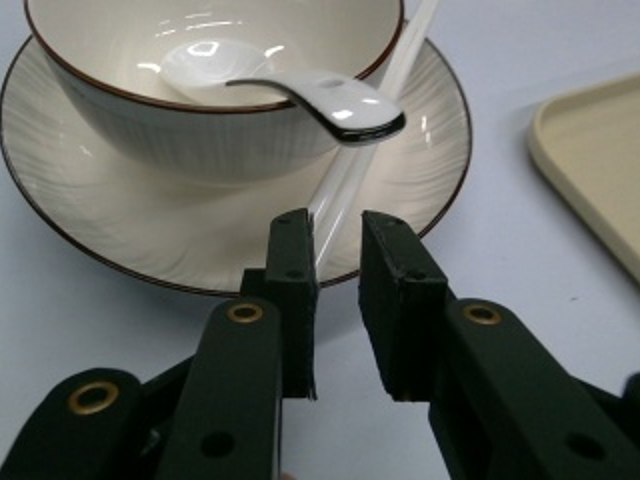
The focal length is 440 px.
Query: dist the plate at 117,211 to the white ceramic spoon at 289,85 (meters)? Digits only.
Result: 0.089
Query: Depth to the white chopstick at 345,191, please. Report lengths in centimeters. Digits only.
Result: 13.0
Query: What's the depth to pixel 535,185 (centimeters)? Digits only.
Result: 21.2
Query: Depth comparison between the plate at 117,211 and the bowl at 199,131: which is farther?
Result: plate
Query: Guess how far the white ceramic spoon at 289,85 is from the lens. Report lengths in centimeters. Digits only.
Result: 10.5
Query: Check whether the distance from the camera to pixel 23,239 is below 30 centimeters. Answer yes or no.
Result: yes
